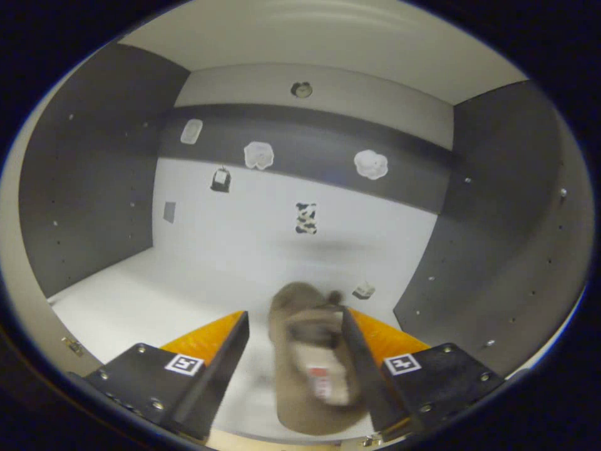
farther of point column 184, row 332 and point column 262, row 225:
point column 262, row 225
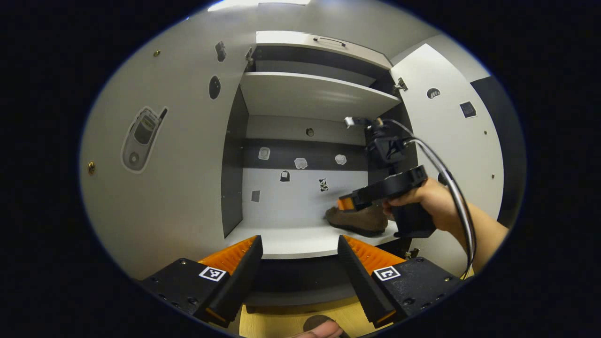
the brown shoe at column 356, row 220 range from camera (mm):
329
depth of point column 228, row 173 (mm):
331
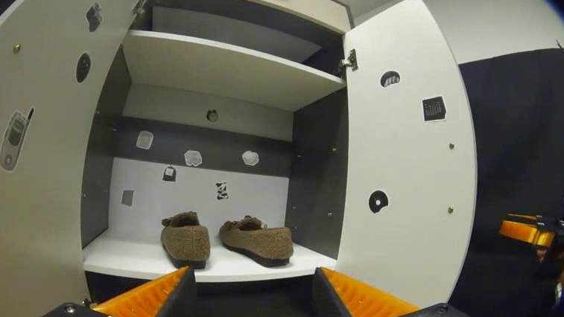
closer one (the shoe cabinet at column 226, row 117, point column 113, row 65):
point column 113, row 65
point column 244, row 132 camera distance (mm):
630
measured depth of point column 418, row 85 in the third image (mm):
315
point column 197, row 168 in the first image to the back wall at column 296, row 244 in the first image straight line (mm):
217
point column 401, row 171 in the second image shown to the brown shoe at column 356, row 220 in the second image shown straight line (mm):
217
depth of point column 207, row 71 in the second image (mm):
118
